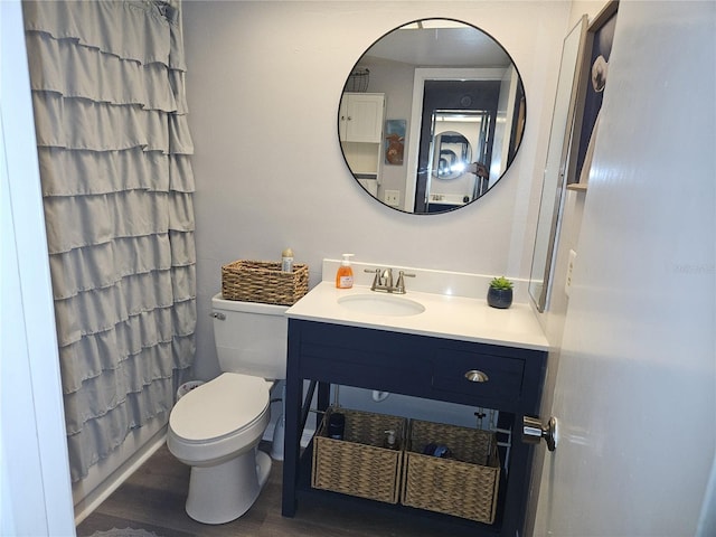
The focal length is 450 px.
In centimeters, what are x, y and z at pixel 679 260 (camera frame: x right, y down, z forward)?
(32, -1, 45)

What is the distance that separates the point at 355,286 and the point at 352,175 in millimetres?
511

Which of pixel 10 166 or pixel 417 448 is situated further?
pixel 417 448

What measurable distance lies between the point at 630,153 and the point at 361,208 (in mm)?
1504

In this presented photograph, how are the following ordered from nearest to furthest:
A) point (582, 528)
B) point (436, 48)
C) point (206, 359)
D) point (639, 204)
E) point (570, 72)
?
point (639, 204)
point (582, 528)
point (570, 72)
point (436, 48)
point (206, 359)

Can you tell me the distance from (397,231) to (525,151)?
0.62 metres

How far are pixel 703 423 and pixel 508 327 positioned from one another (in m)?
1.29

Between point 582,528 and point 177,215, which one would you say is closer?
point 582,528

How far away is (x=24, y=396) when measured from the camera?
47 cm

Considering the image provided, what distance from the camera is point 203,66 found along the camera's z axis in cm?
209

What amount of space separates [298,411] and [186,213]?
107 cm

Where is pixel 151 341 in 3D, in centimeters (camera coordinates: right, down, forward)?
(-92, 33, 201)

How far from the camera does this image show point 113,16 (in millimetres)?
1612

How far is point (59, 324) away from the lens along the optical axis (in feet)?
4.97

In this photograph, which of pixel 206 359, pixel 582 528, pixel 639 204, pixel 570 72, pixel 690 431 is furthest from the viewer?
pixel 206 359

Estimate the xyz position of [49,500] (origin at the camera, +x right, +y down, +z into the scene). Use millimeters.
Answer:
(-346, 261, 509)

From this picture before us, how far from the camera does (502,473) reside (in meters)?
1.95

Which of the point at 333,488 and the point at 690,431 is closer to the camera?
the point at 690,431

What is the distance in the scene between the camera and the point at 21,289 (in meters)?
0.45

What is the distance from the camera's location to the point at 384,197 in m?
2.03

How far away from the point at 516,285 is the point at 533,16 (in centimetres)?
107

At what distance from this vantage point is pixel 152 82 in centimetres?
185

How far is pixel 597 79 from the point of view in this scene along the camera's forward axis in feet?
4.14
